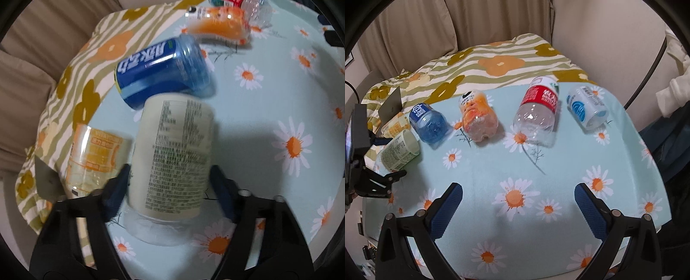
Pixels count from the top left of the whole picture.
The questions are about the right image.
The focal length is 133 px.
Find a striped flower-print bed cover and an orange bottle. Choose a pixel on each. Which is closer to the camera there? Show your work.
Striped flower-print bed cover: pixel (500, 62), depth ≈ 72.4 cm
Orange bottle: pixel (477, 116), depth ≈ 18.6 cm
Depths: 18.6 < 72.4
Answer: orange bottle
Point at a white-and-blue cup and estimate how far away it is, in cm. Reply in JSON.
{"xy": [586, 107], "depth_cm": 19.8}
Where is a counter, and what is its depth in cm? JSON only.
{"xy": [561, 225], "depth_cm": 15.7}
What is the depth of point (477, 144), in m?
0.23
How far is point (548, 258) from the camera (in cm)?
13.3
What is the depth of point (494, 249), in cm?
14.4
